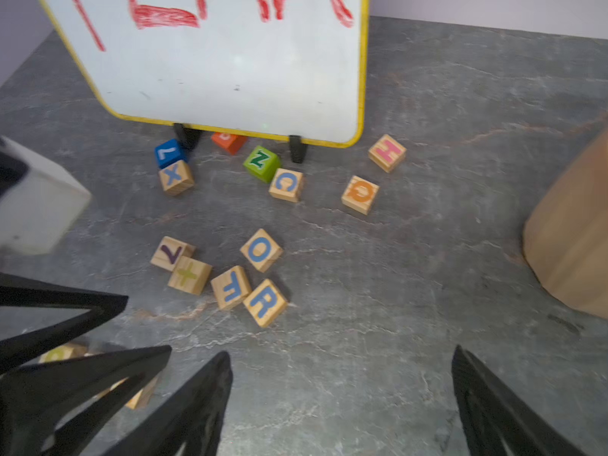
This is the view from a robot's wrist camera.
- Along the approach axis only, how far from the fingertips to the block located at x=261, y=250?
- About 0.156 m.
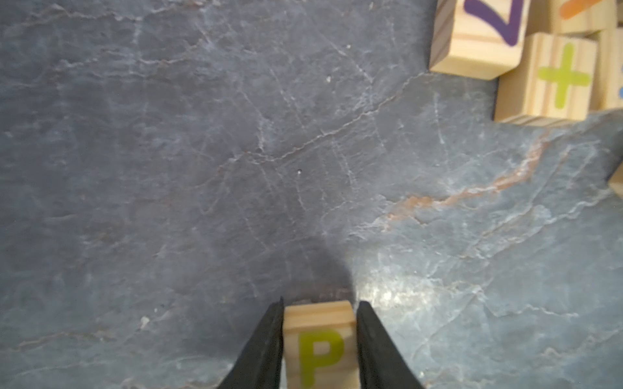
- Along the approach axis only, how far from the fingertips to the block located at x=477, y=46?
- About 0.035 m.
